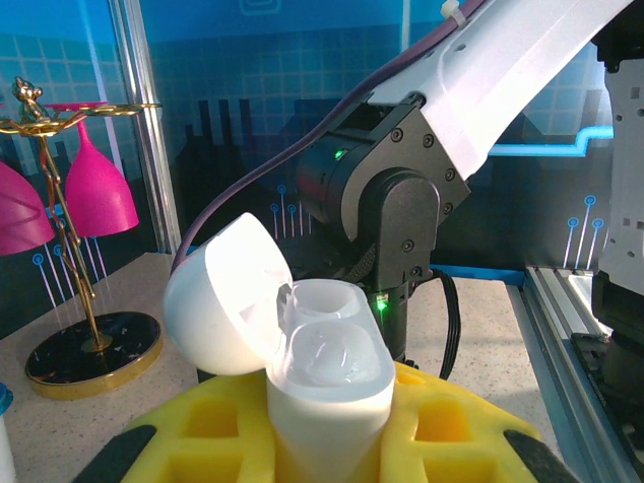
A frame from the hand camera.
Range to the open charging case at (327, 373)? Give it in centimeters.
6.6cm
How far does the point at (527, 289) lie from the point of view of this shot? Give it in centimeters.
65.7cm
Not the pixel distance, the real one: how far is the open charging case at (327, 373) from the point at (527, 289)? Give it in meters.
0.685m
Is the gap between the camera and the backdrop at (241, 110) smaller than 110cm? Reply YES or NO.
YES
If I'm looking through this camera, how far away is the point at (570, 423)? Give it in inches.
15.8in
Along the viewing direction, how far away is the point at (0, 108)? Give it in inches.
21.3in
